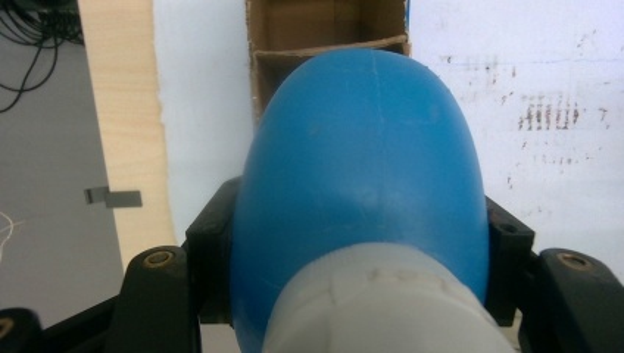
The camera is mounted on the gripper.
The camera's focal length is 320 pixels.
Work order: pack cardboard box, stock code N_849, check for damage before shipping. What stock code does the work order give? N_849
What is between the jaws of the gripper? a blue bottle with a whitish top
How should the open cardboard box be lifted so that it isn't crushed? gently, without squeezing its sides
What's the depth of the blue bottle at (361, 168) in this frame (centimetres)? Around 6.9 cm.
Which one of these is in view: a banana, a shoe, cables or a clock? cables
